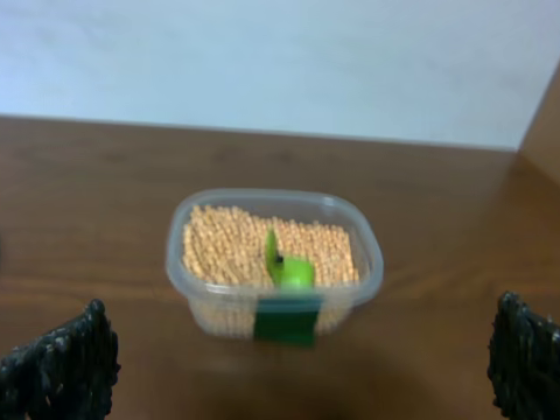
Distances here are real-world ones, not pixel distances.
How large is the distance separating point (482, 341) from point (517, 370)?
0.901 feet

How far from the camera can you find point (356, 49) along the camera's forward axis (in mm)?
550

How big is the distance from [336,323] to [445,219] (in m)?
0.23

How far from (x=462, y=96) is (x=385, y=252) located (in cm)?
38.2

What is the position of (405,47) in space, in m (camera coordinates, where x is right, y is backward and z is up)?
(0.189, -0.557, 0.244)

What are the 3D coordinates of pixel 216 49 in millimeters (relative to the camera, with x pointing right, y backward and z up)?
(-87, -526, 222)

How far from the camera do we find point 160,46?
1.688 ft

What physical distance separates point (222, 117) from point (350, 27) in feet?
0.75

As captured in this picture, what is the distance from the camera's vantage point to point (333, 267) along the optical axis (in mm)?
303

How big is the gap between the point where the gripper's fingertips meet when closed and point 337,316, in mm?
204

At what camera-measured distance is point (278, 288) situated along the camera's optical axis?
0.25m

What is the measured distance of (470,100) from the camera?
0.63m

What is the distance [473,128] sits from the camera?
0.66 meters

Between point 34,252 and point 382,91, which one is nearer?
point 34,252

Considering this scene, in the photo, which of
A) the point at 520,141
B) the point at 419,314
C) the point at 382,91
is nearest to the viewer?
the point at 419,314

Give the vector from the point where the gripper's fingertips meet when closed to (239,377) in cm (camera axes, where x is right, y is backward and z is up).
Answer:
(-3.2, -17.5, -8.4)

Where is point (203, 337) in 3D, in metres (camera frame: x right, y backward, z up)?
(-0.058, -0.294, -0.098)

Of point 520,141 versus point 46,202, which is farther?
point 520,141

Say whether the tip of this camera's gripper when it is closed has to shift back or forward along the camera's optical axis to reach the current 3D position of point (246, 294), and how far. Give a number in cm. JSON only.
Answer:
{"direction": "forward", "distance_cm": 14.9}

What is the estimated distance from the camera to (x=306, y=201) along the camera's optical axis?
33.9cm

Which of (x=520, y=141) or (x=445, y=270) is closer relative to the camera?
(x=445, y=270)

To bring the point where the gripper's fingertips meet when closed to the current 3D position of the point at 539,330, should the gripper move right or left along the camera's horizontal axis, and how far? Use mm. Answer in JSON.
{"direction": "right", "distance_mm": 48}

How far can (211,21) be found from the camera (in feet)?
1.66

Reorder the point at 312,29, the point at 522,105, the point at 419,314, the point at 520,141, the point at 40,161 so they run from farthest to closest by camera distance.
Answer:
1. the point at 520,141
2. the point at 522,105
3. the point at 312,29
4. the point at 40,161
5. the point at 419,314

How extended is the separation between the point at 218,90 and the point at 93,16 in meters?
0.18

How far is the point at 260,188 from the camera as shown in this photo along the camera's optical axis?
472 mm

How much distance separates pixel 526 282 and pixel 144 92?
1.762 feet
